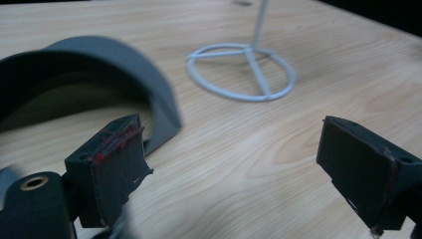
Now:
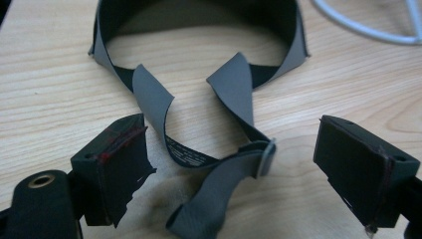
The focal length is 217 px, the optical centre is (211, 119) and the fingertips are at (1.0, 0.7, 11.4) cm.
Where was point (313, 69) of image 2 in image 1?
[187, 136]
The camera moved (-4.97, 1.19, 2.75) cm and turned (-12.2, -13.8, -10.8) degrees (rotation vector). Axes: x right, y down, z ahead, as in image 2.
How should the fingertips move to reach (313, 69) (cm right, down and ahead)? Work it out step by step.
Match in image 1: (187, 136)
Lens distortion: small
With the camera's turn undone = (187, 136) rotated by (12.2, 13.8, 10.8) degrees = (241, 90)
Shift in x = 241 - 313 = -72 px
Pixels from centre = 241 - 211 = 30 px
Depth = (focal length * move right - pixels from centre * move ahead) / shift = (217 * (-4.97) - 30 * 2.75) / (-72) = (-1078.49 - 82.5) / (-72) = -1160.99 / (-72) = 16.1 cm
Right of the camera = (x - centre x) * depth / focal length = (313 - 211) * 16.1 / 217 = 7.6 cm
Down from the camera = (y - centre y) * depth / focal length = (69 - 119) * 16.1 / 217 = -3.7 cm
From the fingertips = (right, down, depth) - fingertips = (7.6, -3.7, 16.1) - (1.0, 0.7, 11.4) = (6.6, -4.4, 4.7) cm
Is that point where the fingertips would close? no
